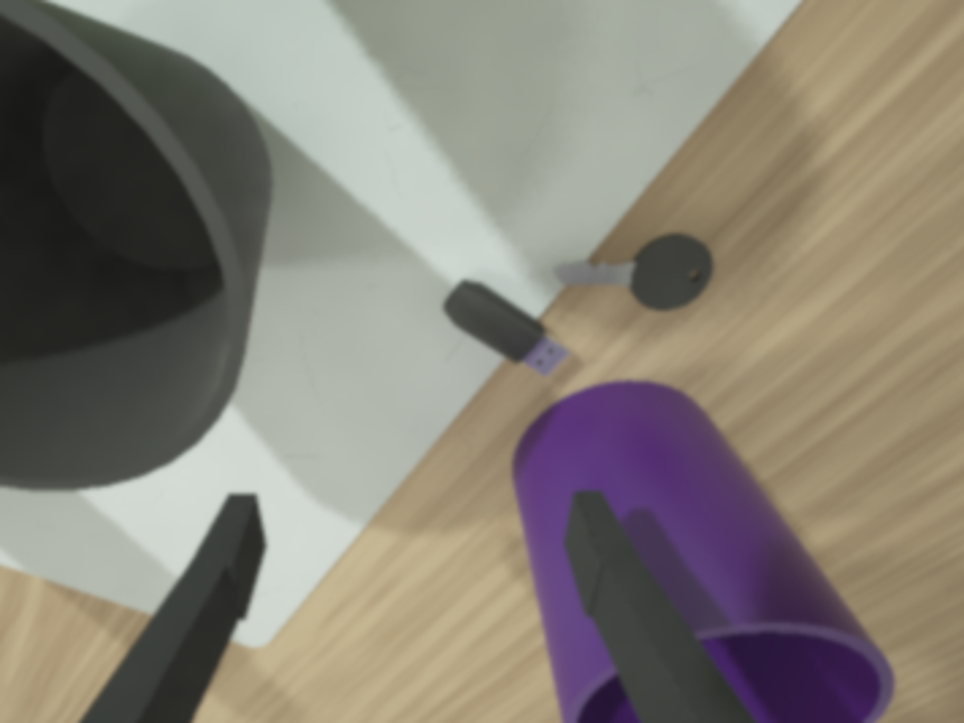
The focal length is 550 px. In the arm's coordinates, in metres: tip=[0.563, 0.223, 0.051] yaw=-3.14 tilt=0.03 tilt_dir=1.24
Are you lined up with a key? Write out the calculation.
Key: at (651, 272)
Spot straight below the gripper: (416, 342)
Offset right in the image ≈ 0.071 m
Offset up in the image ≈ 0.027 m
Image right, in the arm's axes = (cos(yaw), sin(yaw)) = (cos(-3.14), sin(-3.14)) = (-1.000, -0.002)
Image up, in the arm's axes = (-sin(yaw), cos(yaw)) = (0.002, -1.000)
Move = offset right · image right + offset up · image up = 0.071 · (-1.000, -0.002) + 0.027 · (0.002, -1.000) = (-0.071, -0.027) m
New position = tip + move = (0.563, 0.223) + (-0.071, -0.027) = (0.492, 0.196) m
Distance to move = √((-0.071)² + (-0.027)²) = 0.076 m
Lined up (within 0.02 m)? 0.076 ≥ 0.02, so no
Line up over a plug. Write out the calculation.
Plug: at (502, 326)
Spot straight below the gripper: (416, 342)
Offset right in the image ≈ 0.026 m
Offset up in the image ≈ 0.011 m
Image right, in the arm's axes = (cos(yaw), sin(yaw)) = (cos(-3.14), sin(-3.14)) = (-1.000, -0.002)
Image up, in the arm's axes = (-sin(yaw), cos(yaw)) = (0.002, -1.000)
Move = offset right · image right + offset up · image up = 0.026 · (-1.000, -0.002) + 0.011 · (0.002, -1.000) = (-0.026, -0.011) m
New position = tip + move = (0.563, 0.223) + (-0.026, -0.011) = (0.537, 0.212) m
Distance to move = √((-0.026)² + (-0.011)²) = 0.028 m
Already lined up (within 0.02 m)? 0.028 ≥ 0.02, so no
